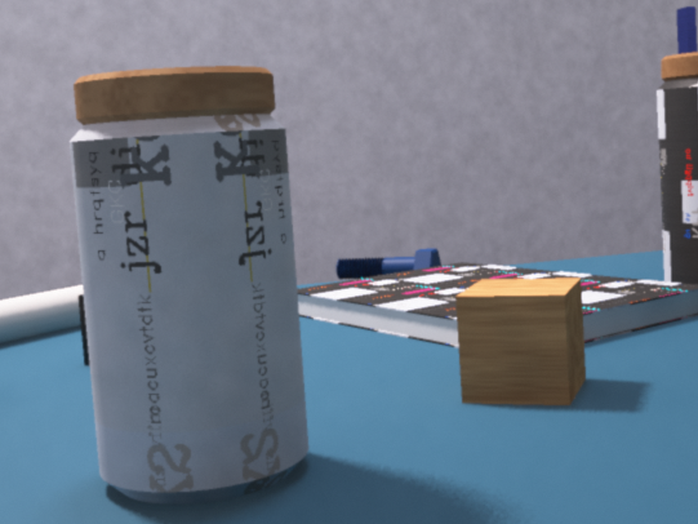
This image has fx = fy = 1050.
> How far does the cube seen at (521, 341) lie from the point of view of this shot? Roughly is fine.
Roughly 415 mm.
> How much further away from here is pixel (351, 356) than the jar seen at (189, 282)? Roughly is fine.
Roughly 214 mm.
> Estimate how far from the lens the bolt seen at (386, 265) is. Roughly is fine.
Roughly 767 mm.
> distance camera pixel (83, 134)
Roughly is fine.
Roughly 329 mm.
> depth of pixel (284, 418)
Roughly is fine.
Roughly 341 mm.
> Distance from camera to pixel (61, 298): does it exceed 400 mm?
Yes.
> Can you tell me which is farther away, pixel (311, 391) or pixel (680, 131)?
Pixel (680, 131).
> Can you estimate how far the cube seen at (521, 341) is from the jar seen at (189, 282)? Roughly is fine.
Roughly 153 mm.
